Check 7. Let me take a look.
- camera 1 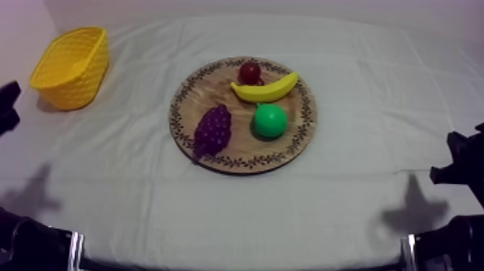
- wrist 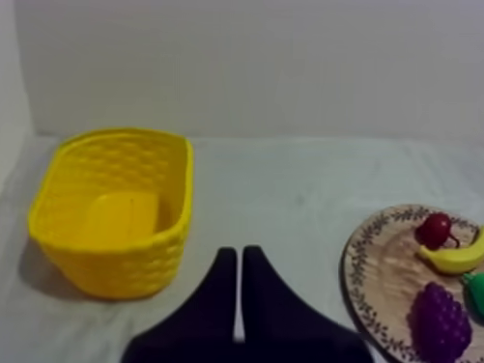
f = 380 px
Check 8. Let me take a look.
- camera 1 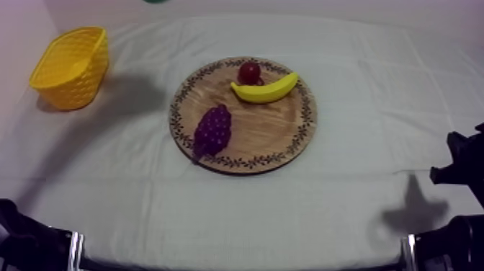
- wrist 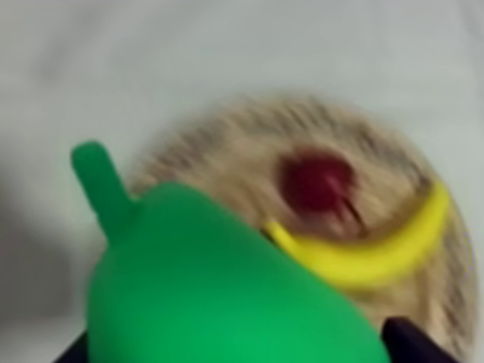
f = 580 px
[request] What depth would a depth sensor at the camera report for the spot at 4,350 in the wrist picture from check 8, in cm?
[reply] 39.4cm
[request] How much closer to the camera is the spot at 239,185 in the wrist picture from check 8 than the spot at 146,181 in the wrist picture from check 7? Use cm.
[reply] 12.5cm
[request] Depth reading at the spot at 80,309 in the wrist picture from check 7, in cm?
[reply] 41.4cm
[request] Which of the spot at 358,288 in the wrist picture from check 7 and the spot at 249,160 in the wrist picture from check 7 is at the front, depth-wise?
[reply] the spot at 358,288 in the wrist picture from check 7
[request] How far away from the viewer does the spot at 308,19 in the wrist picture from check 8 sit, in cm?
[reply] 49.6cm
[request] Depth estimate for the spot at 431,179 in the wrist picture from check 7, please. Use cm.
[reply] 68.6cm
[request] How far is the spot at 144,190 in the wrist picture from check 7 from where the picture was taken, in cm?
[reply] 58.4cm
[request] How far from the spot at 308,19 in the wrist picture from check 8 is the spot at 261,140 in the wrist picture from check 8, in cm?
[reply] 12.5cm
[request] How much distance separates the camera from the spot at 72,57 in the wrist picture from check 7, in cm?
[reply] 61.6cm
